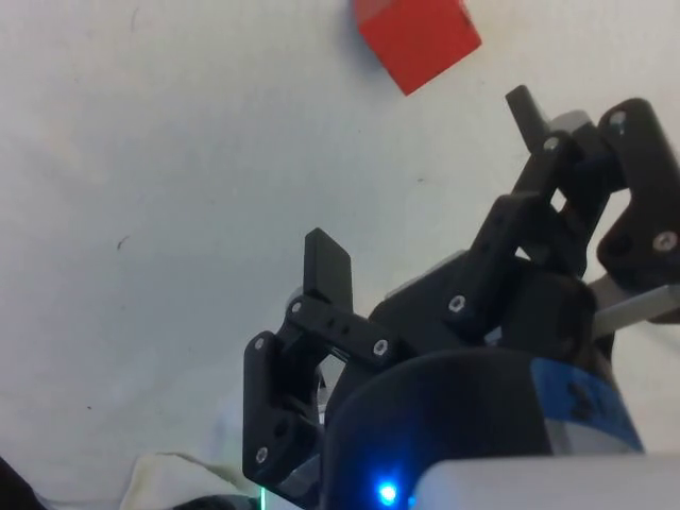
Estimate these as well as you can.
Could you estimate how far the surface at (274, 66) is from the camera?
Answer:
0.397 meters
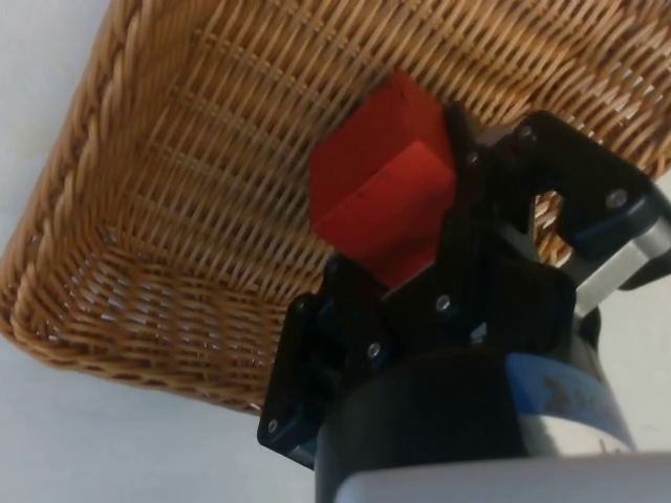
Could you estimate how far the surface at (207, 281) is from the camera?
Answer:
0.314 meters
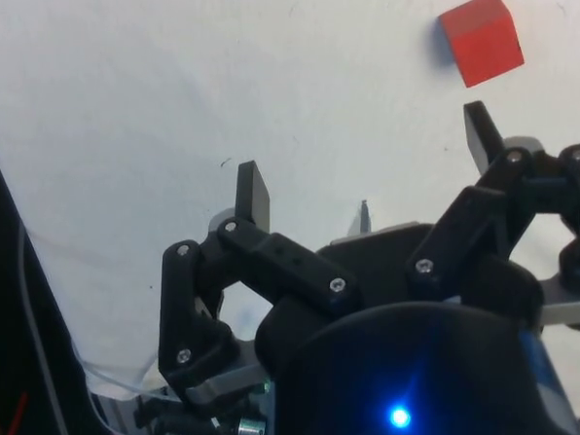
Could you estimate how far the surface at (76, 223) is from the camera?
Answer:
0.667 meters
